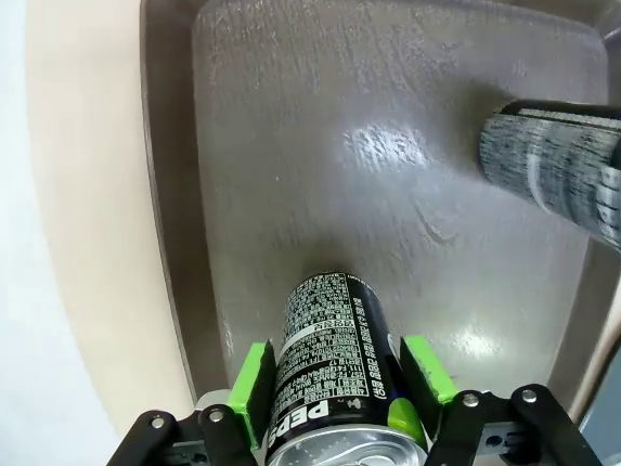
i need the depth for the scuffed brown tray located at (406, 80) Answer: Around 184 mm.
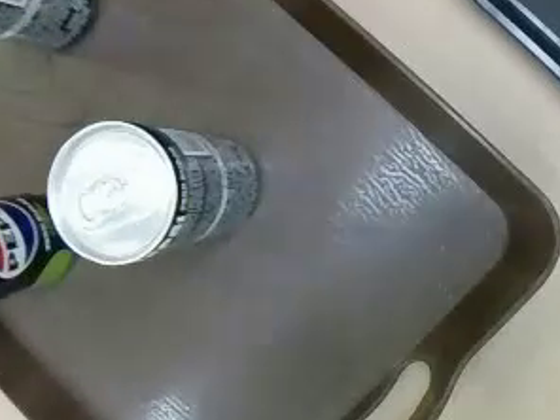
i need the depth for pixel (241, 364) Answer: Around 367 mm.
